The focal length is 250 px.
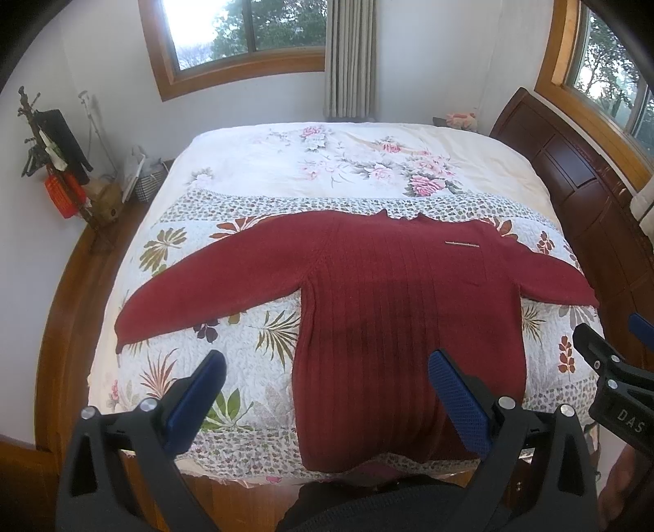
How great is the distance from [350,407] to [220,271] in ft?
1.145

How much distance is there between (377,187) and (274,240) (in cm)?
61.0

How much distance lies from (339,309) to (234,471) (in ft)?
1.425

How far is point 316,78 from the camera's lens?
1.498 m

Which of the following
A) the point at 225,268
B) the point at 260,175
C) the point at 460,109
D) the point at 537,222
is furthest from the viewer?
the point at 460,109

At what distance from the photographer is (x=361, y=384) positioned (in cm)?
38.5

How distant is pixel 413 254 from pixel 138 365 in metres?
0.605

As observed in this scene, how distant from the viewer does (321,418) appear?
14.86 inches

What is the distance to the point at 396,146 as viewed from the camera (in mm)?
1103

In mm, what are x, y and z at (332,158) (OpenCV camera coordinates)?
(27, -552, 1072)

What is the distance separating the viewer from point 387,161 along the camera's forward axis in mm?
1047

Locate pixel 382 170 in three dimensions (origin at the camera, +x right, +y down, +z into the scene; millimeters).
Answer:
(246, -473, 1014)

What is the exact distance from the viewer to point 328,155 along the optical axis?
3.572 feet

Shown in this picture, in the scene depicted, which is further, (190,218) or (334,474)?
(190,218)

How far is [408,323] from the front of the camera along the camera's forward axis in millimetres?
417

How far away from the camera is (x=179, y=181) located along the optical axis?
1.075m

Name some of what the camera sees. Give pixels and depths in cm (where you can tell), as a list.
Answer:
- rose-print cover [348,164]: 104.6 cm
- dark red knitted sweater [393,303]: 43.6 cm
- rack [61,176]
- floral quilt [254,340]: 43.5 cm

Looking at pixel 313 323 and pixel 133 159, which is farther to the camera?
pixel 133 159
